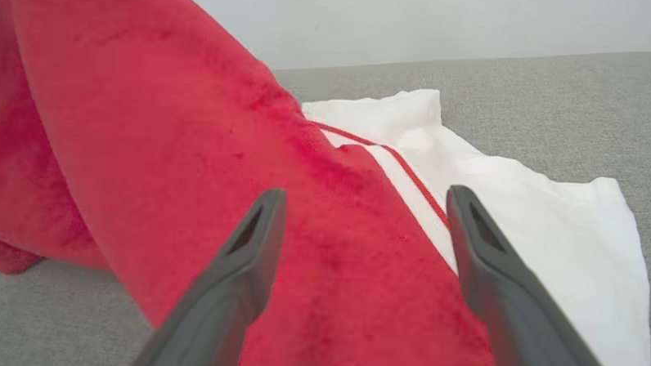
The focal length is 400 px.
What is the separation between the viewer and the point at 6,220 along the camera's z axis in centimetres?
22.9

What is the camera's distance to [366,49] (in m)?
0.600

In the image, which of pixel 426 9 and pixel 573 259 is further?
pixel 426 9

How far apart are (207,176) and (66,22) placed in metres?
0.106

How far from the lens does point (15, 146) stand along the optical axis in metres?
0.226

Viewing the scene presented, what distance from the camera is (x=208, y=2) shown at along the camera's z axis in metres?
0.607

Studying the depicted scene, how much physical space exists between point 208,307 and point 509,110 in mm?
280

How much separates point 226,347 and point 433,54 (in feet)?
1.900

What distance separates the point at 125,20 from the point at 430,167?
17.1 cm

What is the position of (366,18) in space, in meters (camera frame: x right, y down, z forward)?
(0.060, -0.242, 0.572)

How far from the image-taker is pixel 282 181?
0.190 metres

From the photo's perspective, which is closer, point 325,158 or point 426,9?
point 325,158

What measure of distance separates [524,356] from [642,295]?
148 millimetres

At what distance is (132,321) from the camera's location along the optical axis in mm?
215

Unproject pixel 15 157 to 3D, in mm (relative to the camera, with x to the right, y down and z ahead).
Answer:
(-161, -14, 226)

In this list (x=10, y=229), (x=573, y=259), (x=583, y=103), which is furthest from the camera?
(x=583, y=103)

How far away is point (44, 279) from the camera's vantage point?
246mm

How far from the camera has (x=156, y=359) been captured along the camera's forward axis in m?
0.069

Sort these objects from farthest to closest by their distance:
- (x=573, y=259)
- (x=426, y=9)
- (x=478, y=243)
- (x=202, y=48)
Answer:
(x=426, y=9)
(x=202, y=48)
(x=573, y=259)
(x=478, y=243)

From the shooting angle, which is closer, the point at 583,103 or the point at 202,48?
the point at 202,48

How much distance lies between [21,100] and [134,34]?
71 mm

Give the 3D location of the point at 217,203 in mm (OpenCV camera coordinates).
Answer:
(-47, 9, 186)

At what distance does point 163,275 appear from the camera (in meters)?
0.179
